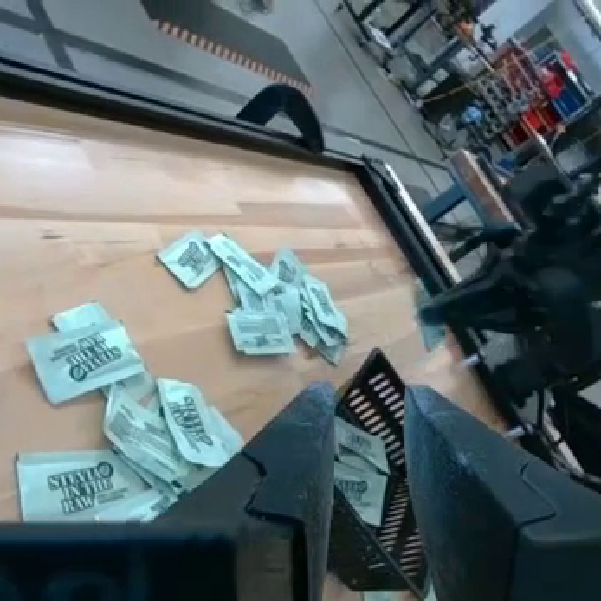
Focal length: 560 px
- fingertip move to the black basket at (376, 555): Right 2 centimeters, down 18 centimeters and forward 16 centimeters.
